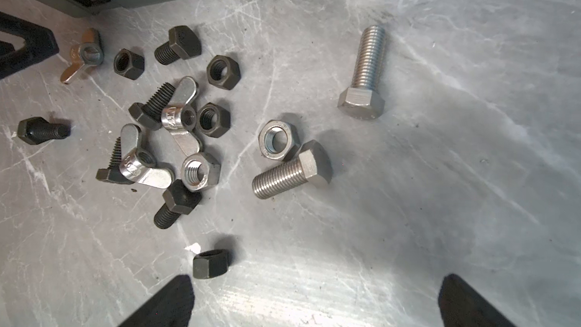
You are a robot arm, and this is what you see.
If the end effector should aim straight at the black hex nut at (128, 62), what in-plane move is needed?
1) right: 16 cm and down: 4 cm
2) right: 16 cm and up: 4 cm
3) left: 16 cm and up: 4 cm
4) left: 16 cm and down: 4 cm
Answer:
3
Horizontal and vertical move so the jaws point at the long silver screw at (360, 100)?
1) left: 3 cm and up: 4 cm
2) left: 3 cm and down: 4 cm
3) right: 3 cm and up: 4 cm
4) right: 3 cm and down: 4 cm
Answer:
3
What is the forward (approach-axis) distance from the jaw tips to the long silver screw at (360, 100)?
1) 4 cm
2) 7 cm
3) 12 cm
Answer:
2
Given the gripper's current pointing direction, how far ahead of the fingertips is the black hex nut at (128, 62)?
1) 26 cm
2) 17 cm
3) 41 cm
Answer:
2
